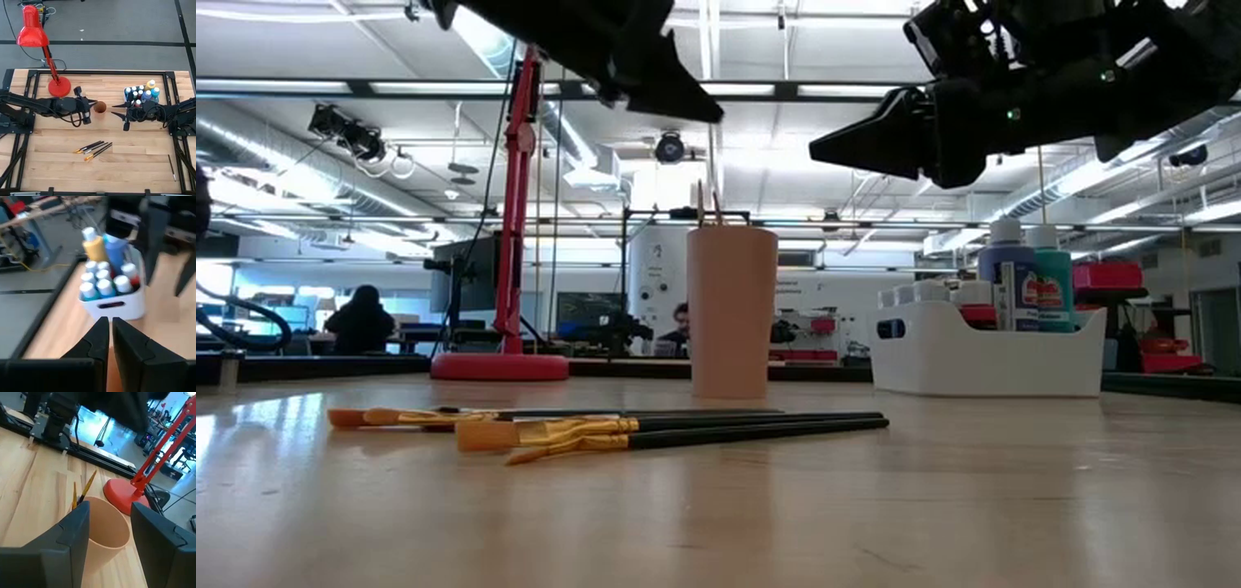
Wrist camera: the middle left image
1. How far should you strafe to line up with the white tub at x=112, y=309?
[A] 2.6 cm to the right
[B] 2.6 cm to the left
[A]
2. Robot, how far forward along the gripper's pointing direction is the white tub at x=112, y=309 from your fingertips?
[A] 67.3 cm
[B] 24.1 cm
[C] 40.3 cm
[B]
